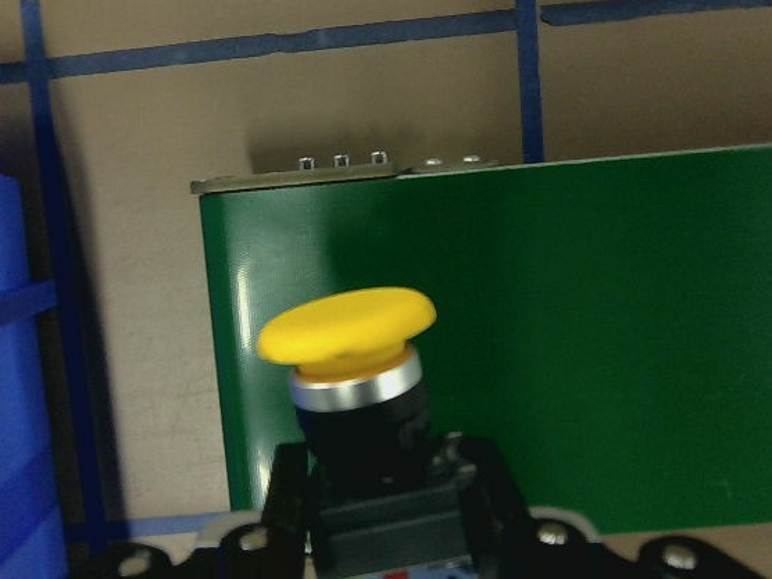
Operator: The yellow button: how long? (in millimetres) Answer in JSON.
Robot: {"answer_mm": 43}
